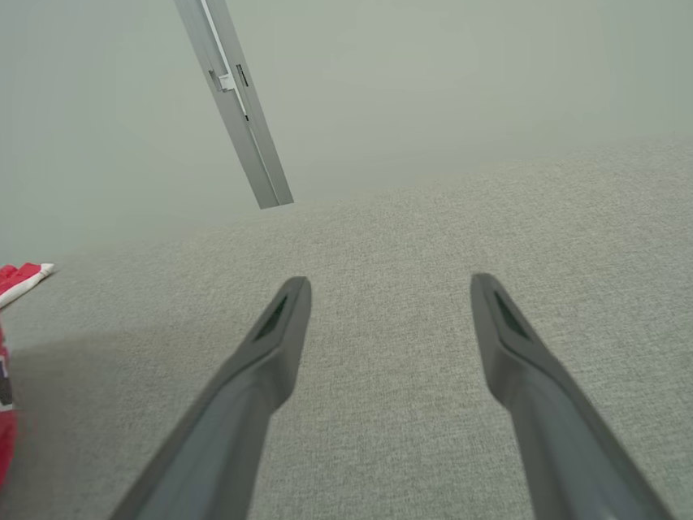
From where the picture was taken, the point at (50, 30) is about 66.5 centimetres away.
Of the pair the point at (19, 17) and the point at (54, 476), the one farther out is the point at (19, 17).
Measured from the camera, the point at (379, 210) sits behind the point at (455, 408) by 19.8 centimetres.
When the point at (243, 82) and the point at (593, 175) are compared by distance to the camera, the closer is the point at (593, 175).
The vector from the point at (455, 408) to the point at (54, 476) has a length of 22.3 centimetres.
